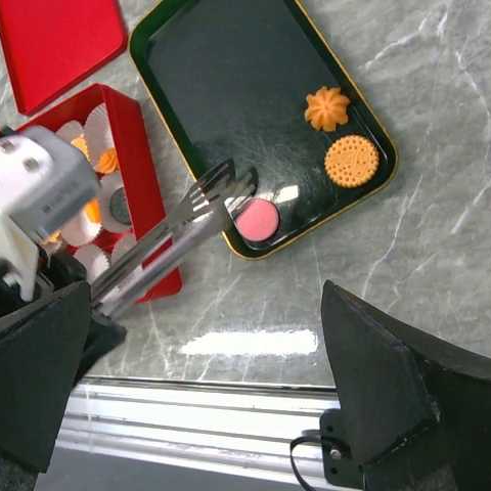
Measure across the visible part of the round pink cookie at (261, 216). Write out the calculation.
True size ~ 4.5 cm
Opposite edges: (246, 238), (272, 203)
Size in pixels = sqrt((272 - 246)**2 + (238 - 203)**2) = 44 px
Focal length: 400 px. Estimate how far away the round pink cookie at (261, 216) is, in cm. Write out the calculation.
Distance = focal length * true size / size in pixels = 400 * 4.5 / 44 = 40.9 cm
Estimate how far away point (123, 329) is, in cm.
29.7
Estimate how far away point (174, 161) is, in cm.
47.2
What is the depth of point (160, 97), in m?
0.47
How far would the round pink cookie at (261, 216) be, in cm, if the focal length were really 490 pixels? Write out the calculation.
Distance = focal length * true size / size in pixels = 490 * 4.5 / 44 = 50.1 cm
